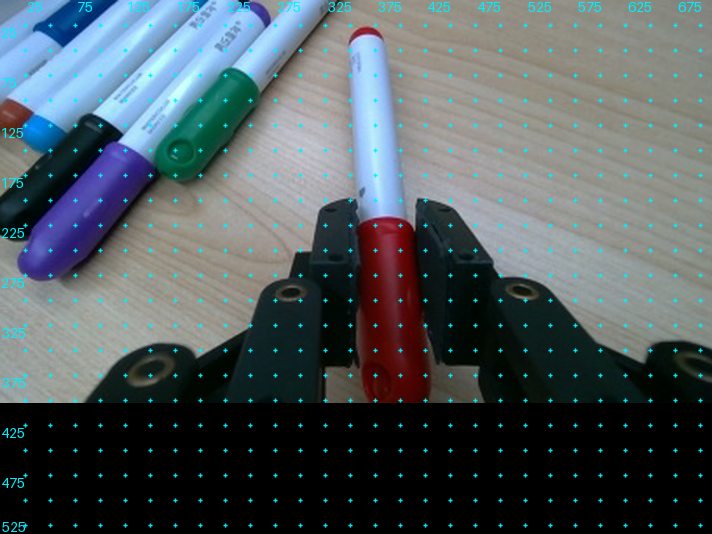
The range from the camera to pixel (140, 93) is 14.1 centimetres.
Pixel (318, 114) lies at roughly 15.7 centimetres from the camera.
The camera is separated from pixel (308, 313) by 6.1 centimetres.
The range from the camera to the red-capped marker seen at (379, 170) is 10.7 centimetres.
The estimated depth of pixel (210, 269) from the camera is 12.5 centimetres.
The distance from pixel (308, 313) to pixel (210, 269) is 7.6 centimetres.
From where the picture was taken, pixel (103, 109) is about 13.5 centimetres away.
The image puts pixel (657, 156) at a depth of 15.0 centimetres.
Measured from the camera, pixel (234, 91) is 14.1 centimetres away.
